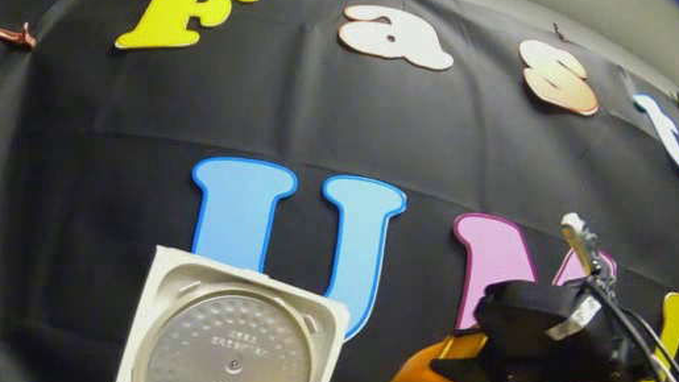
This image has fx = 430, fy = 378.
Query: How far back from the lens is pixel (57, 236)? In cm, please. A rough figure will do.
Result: About 57 centimeters.
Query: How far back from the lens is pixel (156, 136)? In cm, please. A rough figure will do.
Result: About 67 centimeters.
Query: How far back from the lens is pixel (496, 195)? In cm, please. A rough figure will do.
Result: About 70 centimeters.
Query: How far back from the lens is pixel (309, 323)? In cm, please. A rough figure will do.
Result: About 45 centimeters.
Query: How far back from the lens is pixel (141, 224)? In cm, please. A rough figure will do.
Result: About 59 centimeters.
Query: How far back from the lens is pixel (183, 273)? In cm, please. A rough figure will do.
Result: About 38 centimeters.
